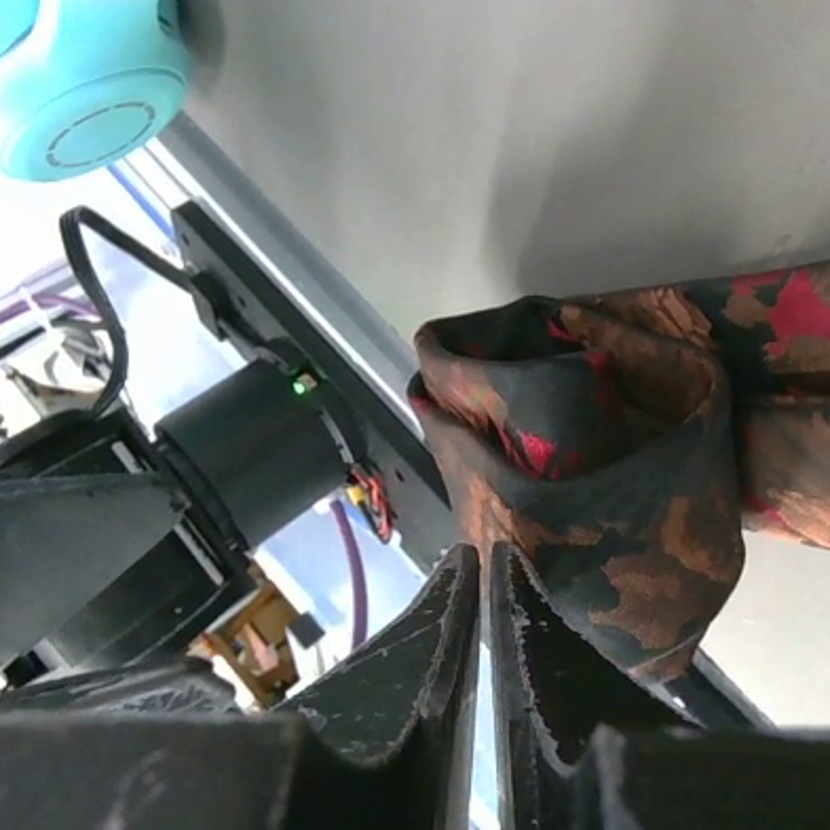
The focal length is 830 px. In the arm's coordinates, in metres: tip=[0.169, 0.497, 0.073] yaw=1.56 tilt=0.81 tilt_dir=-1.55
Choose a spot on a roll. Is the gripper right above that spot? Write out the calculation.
Roll: at (598, 459)
Going straight down, the gripper lands at: (690, 390)
Error right in the picture ≈ 0.008 m (measured in the arm's xy plane; from this camera angle, the point appears left of the landing spot)
Error up in the picture ≈ 0.021 m (measured in the arm's xy plane; from this camera angle, the point appears below the landing spot)
Picture right, in the arm's axes = (cos(yaw), sin(yaw)) = (cos(1.56), sin(1.56)) = (0.011, 1.000)
Picture up, in the arm's axes = (-sin(yaw), cos(yaw)) = (-1.000, 0.011)
Move = error right × picture right + error up × picture up = 0.008 × (0.011, 1.000) + 0.021 × (-1.000, 0.011) = (-0.021, 0.008) m
Target = tip + move = (0.169, 0.497) + (-0.021, 0.008) = (0.148, 0.505) m
Length of the move = √((-0.021)² + 0.008²) = 0.022 m
Lined up (within 0.02 m)? 0.022 ≥ 0.02, so no
